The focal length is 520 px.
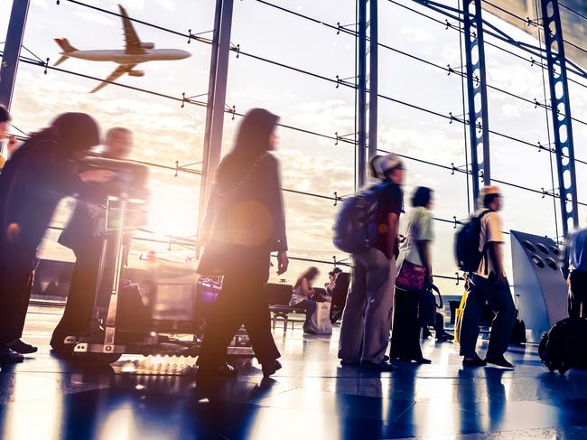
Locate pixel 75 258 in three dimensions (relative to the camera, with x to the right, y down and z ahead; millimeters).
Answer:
(-1250, 223, 2990)

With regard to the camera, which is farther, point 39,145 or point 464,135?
point 464,135

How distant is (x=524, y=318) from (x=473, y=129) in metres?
4.41

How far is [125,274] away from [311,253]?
18.5ft

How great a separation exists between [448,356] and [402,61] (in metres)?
6.44

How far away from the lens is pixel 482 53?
411 inches

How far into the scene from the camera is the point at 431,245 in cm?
379

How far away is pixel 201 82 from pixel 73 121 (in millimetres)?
4873

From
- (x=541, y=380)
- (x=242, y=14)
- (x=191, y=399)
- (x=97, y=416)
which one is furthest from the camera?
(x=242, y=14)

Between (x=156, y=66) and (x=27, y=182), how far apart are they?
16.3 feet

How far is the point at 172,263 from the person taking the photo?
263cm

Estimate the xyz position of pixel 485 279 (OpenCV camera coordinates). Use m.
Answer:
(1.41, 0.44, 3.83)

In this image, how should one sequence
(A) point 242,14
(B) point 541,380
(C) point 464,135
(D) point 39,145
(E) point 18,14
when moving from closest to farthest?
(D) point 39,145 → (B) point 541,380 → (E) point 18,14 → (A) point 242,14 → (C) point 464,135

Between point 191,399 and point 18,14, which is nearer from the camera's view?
point 191,399

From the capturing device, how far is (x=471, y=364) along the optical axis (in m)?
3.82

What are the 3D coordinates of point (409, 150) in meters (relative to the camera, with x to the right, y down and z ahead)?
(2.09, -1.25, 9.38)

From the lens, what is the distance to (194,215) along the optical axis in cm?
693

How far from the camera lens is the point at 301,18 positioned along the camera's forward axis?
862 centimetres

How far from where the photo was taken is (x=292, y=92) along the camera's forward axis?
27.3 ft

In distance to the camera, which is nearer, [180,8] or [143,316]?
[143,316]

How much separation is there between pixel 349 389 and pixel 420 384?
1.78 ft

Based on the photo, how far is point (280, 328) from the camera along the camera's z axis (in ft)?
27.0

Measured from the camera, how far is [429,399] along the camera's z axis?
2131mm
